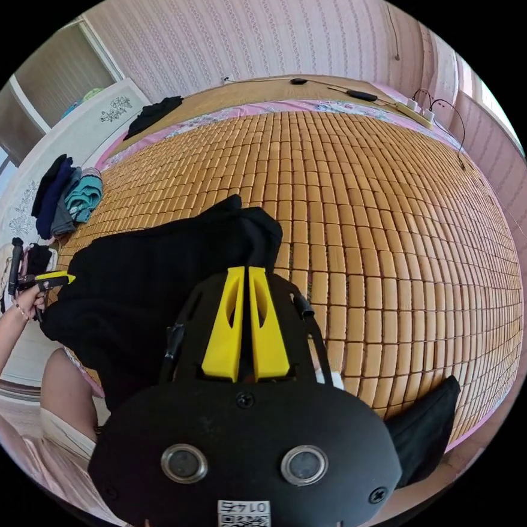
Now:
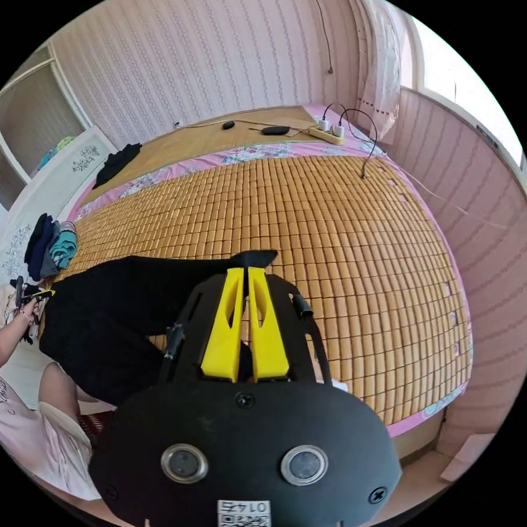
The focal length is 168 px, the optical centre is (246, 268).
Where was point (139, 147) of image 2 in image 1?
[180, 99]
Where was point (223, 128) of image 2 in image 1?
[292, 82]
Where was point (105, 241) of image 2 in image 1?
[146, 182]
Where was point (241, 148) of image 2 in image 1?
[331, 102]
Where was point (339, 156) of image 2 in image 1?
[435, 139]
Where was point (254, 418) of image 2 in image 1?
on the gripper
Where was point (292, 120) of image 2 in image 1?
[372, 92]
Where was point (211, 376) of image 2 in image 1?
on the gripper
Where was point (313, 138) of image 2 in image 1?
[402, 114]
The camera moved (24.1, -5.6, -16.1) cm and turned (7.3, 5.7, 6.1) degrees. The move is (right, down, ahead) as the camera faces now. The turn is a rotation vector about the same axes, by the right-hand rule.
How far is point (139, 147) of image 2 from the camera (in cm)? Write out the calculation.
In image 1: (180, 99)
Lens distortion: too large to triangulate
Estimated depth ≈ 117.4 cm
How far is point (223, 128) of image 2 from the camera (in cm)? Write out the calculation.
In image 1: (292, 82)
Lens distortion: too large to triangulate
Estimated depth ≈ 90.1 cm
